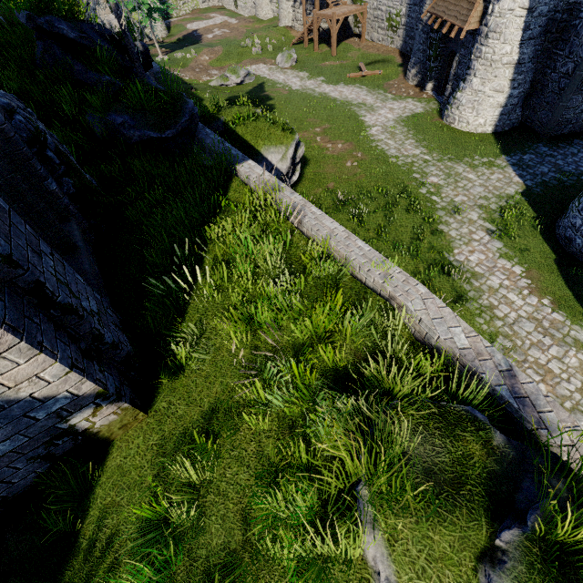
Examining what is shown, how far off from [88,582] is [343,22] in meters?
42.9

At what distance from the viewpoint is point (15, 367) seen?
239 centimetres

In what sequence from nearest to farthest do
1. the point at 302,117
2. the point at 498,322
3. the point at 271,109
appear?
the point at 498,322 < the point at 302,117 < the point at 271,109

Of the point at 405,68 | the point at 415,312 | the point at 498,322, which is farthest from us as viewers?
the point at 405,68

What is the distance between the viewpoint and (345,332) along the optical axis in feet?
14.7

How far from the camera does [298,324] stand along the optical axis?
15.2ft

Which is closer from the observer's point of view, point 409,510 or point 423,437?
point 409,510

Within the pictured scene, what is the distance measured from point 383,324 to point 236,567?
3422 mm

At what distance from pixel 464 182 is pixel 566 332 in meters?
8.75

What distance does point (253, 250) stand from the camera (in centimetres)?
548

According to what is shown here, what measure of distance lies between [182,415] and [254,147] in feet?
37.5

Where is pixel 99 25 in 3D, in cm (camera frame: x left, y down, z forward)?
(546, -756, 830)

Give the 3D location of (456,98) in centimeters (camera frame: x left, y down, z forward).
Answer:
(-1001, -1166, 1764)

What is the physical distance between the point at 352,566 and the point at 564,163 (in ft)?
66.2

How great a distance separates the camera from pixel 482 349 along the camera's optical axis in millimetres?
4145

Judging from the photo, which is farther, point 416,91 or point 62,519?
point 416,91

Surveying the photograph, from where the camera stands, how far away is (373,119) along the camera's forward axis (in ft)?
66.4

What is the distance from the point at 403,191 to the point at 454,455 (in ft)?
46.4

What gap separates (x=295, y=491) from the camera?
3.28m

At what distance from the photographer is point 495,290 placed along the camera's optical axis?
10516mm

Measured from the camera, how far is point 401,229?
13055mm

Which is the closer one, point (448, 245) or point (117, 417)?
point (117, 417)

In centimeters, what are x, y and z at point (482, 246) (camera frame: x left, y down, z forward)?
(-780, -184, 1191)
